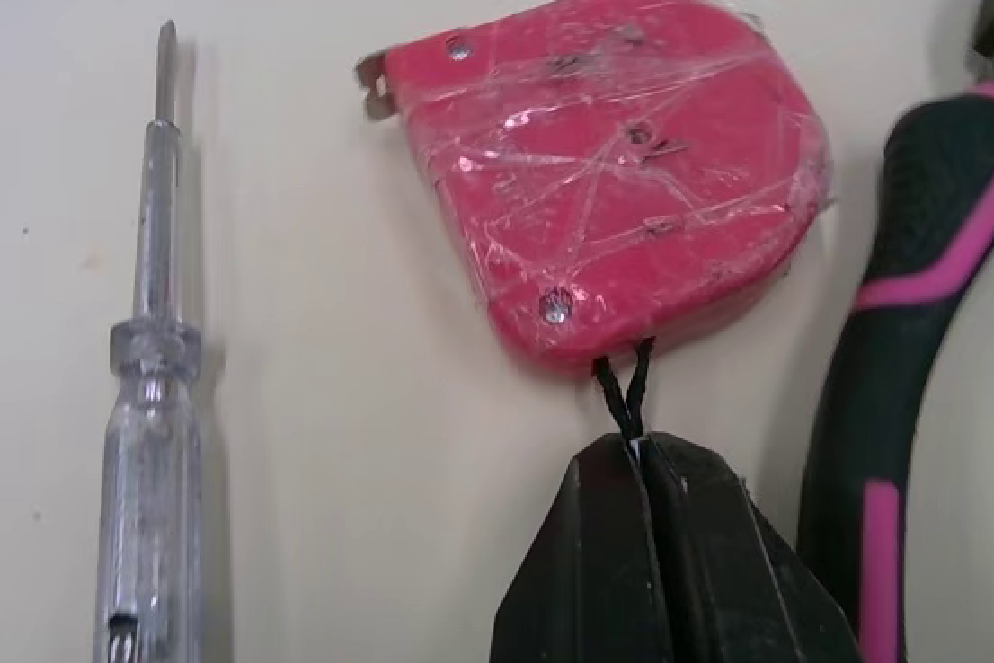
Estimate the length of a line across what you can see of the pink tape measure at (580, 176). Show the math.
Real size ≈ 5.9 cm
Opposite edges: (448, 227), (802, 91)
Apparent size = √((802 - 448)² + (227 - 91)²) = 379 px
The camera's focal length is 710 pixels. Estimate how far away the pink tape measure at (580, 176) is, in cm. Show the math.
Depth = focal length · real size / apparent size = 710 · 5.9 / 379 = 11.1 cm
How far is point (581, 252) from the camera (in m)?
0.10
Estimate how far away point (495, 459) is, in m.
0.11
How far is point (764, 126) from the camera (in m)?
0.11
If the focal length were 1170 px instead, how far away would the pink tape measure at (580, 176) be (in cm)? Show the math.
Depth = focal length · real size / apparent size = 1170 · 5.9 / 379 = 18.2 cm
